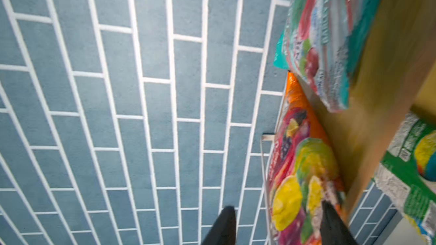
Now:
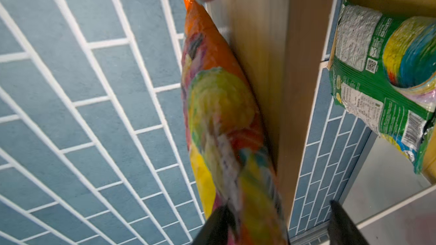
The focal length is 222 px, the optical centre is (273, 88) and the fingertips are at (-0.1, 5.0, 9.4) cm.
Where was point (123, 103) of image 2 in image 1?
[206, 127]
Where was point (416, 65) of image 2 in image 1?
out of view
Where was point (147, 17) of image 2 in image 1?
[247, 75]
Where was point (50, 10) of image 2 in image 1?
[196, 60]
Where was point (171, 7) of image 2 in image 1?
[265, 72]
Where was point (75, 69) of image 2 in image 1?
[190, 96]
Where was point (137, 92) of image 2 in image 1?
[218, 122]
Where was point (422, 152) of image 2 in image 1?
out of view
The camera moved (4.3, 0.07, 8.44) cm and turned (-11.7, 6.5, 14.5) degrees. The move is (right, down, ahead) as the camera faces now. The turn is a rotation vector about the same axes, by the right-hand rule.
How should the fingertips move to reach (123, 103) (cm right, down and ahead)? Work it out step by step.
Match in image 1: (206, 127)
Lens distortion: small
Corrected for the turn = (206, 127) rotated by (11.7, -6.5, -14.5) degrees = (186, 101)
Disparity in x = 186 − 123 = 63 px
Pixels from centre = 186 − 273 = -87 px
Depth = (focal length × move right − pixels from centre × move ahead) ÷ disparity = (222 × 4.3 − (-87) × 8.44) ÷ 63 = (954.6 − (-734.28)) ÷ 63 = 1688.88 ÷ 63 = 26.8 cm
Right of the camera ≈ -18.3 cm
Down from the camera ≈ 1.6 cm
Offset = (right, down, depth) − fingertips = (-18.3, 1.6, 26.8) − (-0.1, 5.0, 9.4) = (-18.2, -3.4, 17.4) cm
Between the fingers? no
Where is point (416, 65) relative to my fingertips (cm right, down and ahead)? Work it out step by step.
Match in image 1: out of view, so can't triangulate
Estimated depth ≈ 18.3 cm
Right of the camera = (x − centre x) × depth ÷ focal length = (416 − 273) × 18.3 ÷ 222 = 11.8 cm
Down from the camera = (y − centre y) × depth ÷ focal length = (65 − 88) × 18.3 ÷ 222 = -1.9 cm
Offset = (right, down, depth) − fingertips = (11.8, -1.9, 18.3) − (-0.1, 5.0, 9.4) = (11.9, -6.9, 8.9) cm
Between the fingers? no
